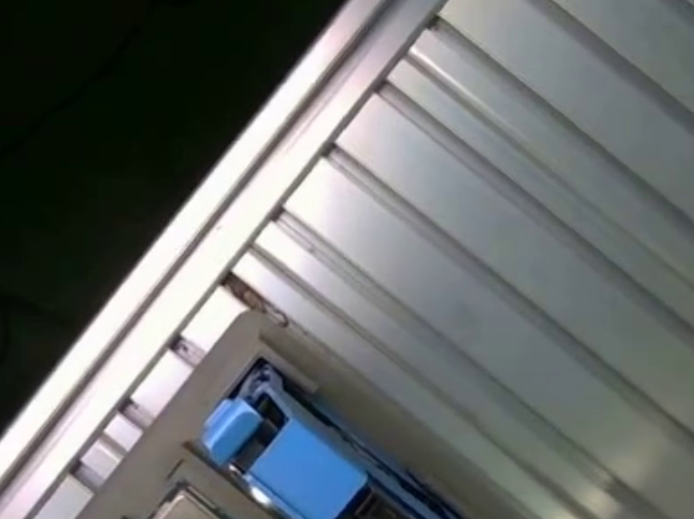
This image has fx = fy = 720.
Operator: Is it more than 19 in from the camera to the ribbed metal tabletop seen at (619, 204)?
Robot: no
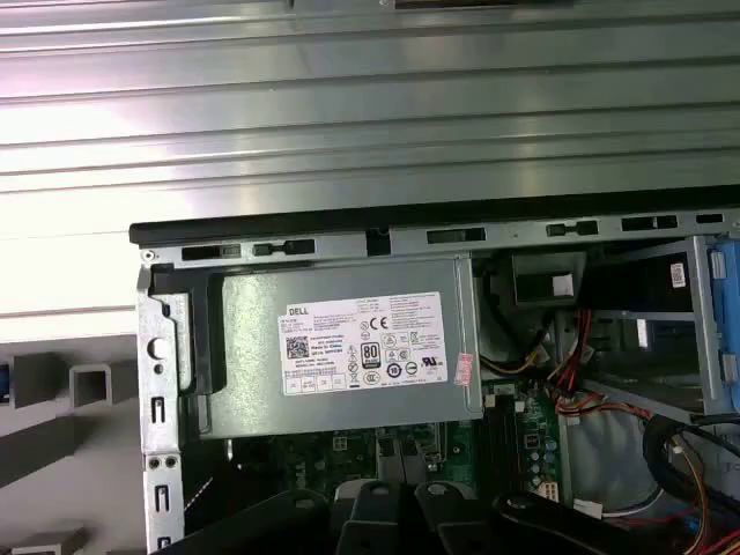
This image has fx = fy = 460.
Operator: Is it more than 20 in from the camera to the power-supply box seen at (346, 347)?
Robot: no
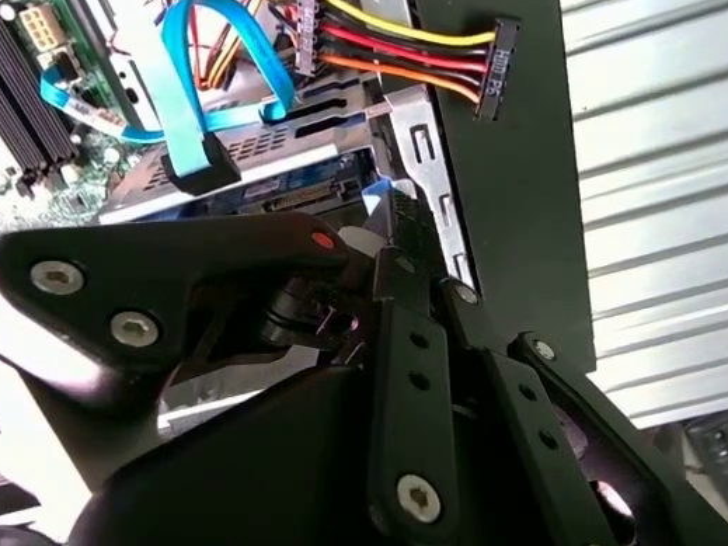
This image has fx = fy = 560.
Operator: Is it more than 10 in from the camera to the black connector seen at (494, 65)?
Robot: no
